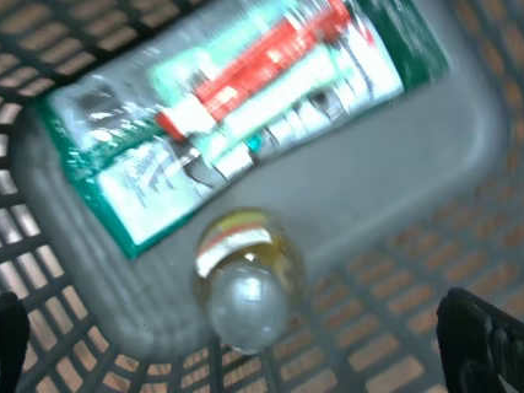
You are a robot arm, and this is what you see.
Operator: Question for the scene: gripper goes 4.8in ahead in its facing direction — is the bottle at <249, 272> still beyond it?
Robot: No
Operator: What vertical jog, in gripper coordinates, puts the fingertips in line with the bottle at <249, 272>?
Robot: 1.2in down
